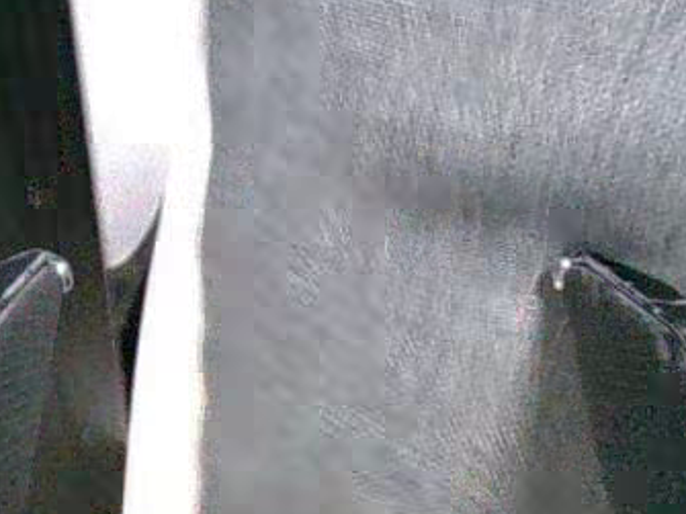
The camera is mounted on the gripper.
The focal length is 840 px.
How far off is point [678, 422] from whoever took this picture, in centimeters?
8.6 centimeters.
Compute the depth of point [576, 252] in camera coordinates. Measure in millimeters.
110 millimeters.
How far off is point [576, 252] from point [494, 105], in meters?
0.022 meters.
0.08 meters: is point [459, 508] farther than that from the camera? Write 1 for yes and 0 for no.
1
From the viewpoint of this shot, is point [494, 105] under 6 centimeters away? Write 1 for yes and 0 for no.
0
